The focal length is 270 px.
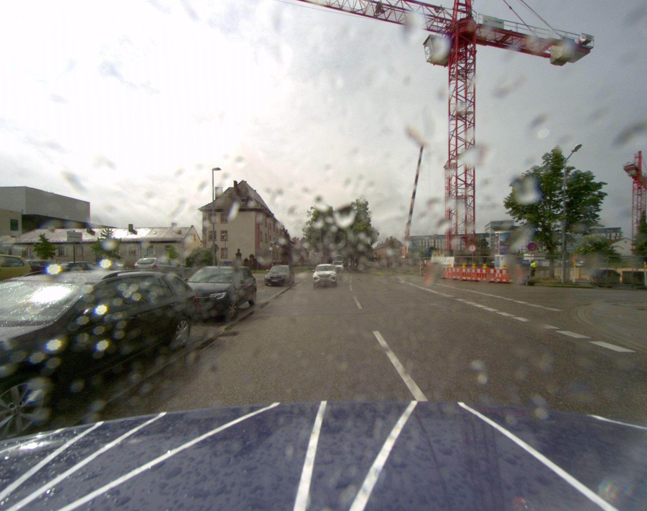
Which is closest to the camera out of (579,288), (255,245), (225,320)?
(225,320)

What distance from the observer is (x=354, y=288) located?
16.6 m

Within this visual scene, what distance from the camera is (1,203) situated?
70.6m

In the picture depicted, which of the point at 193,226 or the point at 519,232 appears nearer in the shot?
the point at 519,232

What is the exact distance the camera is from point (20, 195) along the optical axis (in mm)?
70419

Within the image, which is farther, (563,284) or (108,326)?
(563,284)

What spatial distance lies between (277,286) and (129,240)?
47.6 m

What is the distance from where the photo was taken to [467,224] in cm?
3051

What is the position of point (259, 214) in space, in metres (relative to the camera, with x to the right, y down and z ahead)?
(-12.15, -7.74, 50.88)

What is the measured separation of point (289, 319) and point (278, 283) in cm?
1030

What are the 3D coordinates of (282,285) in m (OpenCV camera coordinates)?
(-2.77, 2.06, 18.21)

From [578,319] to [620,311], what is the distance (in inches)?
128

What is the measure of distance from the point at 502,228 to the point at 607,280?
7.65 metres

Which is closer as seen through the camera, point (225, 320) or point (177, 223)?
point (225, 320)

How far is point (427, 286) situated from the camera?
17187mm

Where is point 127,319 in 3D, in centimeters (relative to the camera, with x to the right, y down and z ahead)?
(-279, 91, 379)

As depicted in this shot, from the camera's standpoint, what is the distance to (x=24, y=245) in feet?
176

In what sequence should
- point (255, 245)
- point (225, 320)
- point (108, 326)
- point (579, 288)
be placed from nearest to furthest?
point (108, 326)
point (225, 320)
point (579, 288)
point (255, 245)

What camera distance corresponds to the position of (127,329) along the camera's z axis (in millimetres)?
3630

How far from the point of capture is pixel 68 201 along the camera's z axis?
80585mm

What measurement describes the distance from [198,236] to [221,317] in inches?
2159

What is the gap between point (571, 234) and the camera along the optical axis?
1919 centimetres

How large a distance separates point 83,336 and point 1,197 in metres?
107
